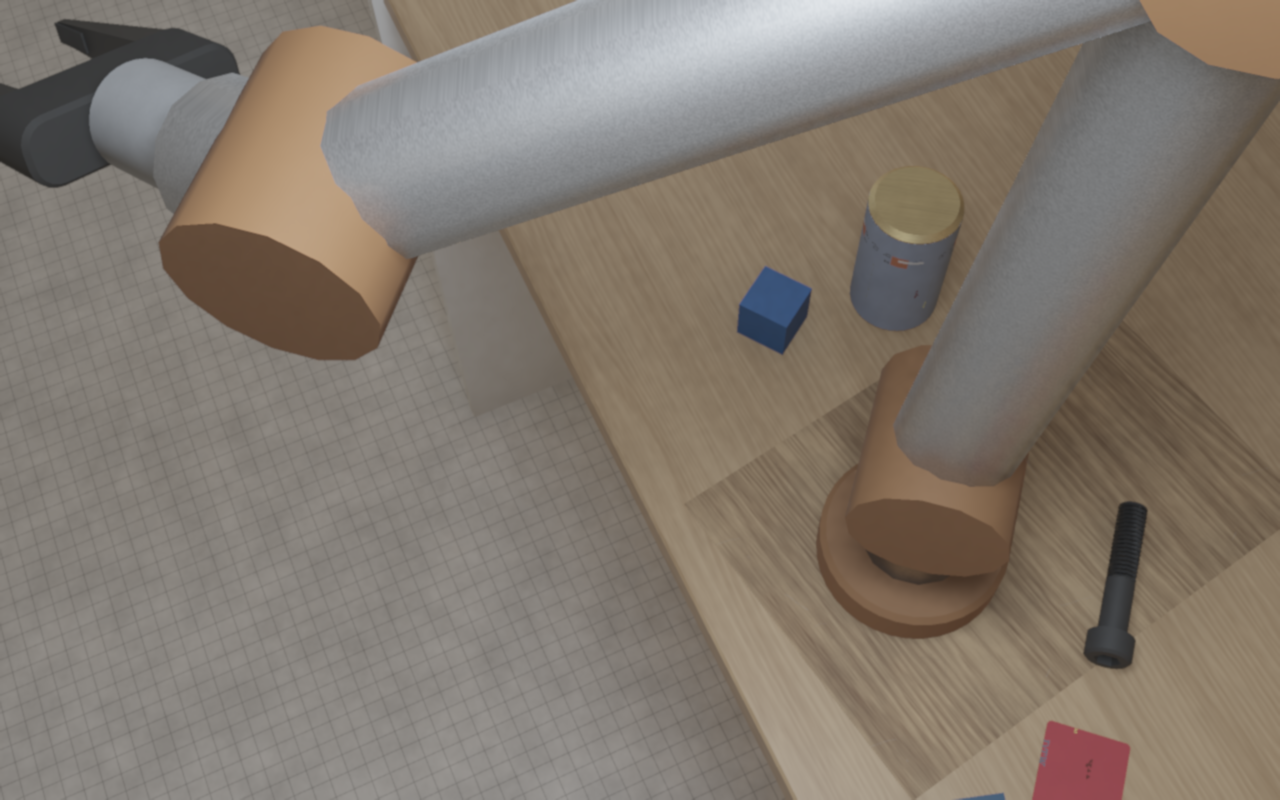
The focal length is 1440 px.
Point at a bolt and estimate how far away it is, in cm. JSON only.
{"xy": [1118, 592], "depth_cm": 94.9}
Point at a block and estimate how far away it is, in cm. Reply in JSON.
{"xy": [773, 310], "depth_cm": 104.2}
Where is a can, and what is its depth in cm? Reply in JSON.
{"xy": [905, 247], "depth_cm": 97.9}
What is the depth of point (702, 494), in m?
1.015
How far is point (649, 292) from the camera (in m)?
1.097
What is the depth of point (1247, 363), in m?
1.060
